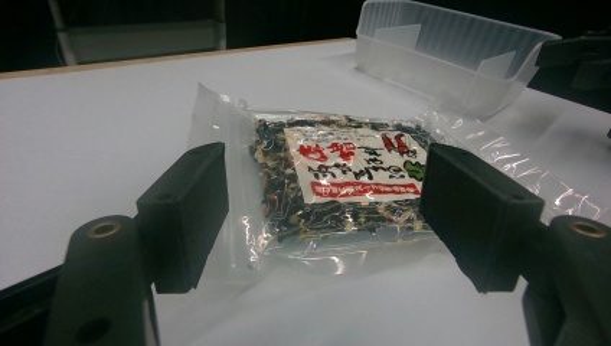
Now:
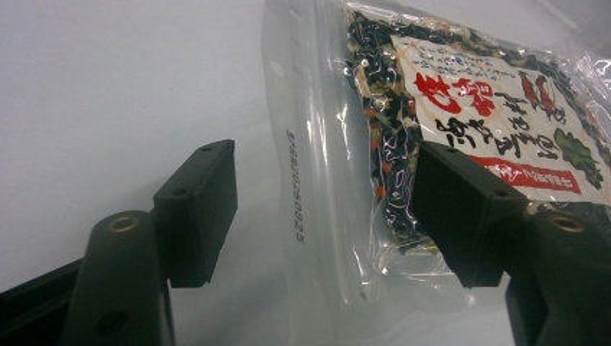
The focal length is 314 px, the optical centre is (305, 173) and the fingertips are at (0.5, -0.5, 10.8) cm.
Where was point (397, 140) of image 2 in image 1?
[279, 182]
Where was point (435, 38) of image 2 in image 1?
[316, 124]
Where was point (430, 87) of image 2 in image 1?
[309, 151]
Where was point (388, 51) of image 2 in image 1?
[279, 136]
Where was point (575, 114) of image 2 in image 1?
[425, 151]
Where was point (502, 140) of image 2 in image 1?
[358, 171]
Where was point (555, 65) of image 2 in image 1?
[418, 126]
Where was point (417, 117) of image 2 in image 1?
[294, 167]
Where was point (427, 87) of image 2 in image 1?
[307, 151]
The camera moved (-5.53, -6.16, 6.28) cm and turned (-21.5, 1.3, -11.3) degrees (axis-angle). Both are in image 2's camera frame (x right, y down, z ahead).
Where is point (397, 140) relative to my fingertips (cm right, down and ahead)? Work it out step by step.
Match in image 1: (279, 182)
Lens distortion: small
With the camera's turn undone = (279, 182) rotated by (21.5, -1.3, 11.3) degrees = (281, 54)
Parallax in x = 281 - 397 = -116 px
Pixels from centre = 281 - 305 = -24 px
Depth = (focal length * move right - pixels from centre * move ahead) / parallax = (314 * (-5.53) - (-24) * 6.28) / (-116) = (-1736.42 - (-150.72)) / (-116) = -1585.7 / (-116) = 13.7 cm
Right of the camera = (x - centre x) * depth / focal length = (397 - 305) * 13.7 / 314 = 4.0 cm
Down from the camera = (y - centre y) * depth / focal length = (140 - 173) * 13.7 / 314 = -1.4 cm
From the fingertips = (right, down, depth) - fingertips = (4.0, -1.4, 13.7) - (0.5, -0.5, 10.8) = (3.5, -0.9, 2.9) cm
If I closed now, would that point be between the fingertips? no
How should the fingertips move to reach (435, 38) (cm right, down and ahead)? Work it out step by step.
Match in image 1: (316, 124)
Lens distortion: small
With the camera's turn undone = (316, 124) rotated by (21.5, -1.3, 11.3) degrees = (333, -7)
Parallax in x = 333 - 435 = -102 px
Pixels from centre = 333 - 305 = 28 px
Depth = (focal length * move right - pixels from centre * move ahead) / parallax = (314 * (-5.53) - 28 * 6.28) / (-102) = (-1736.42 - 175.84) / (-102) = -1912.26 / (-102) = 18.7 cm
Right of the camera ≈ 7.9 cm
Down from the camera ≈ -8.2 cm
From the fingertips = (right, down, depth) - fingertips = (7.9, -8.2, 18.7) - (0.5, -0.5, 10.8) = (7.4, -7.7, 7.9) cm
If I closed now, would that point be between the fingertips? no
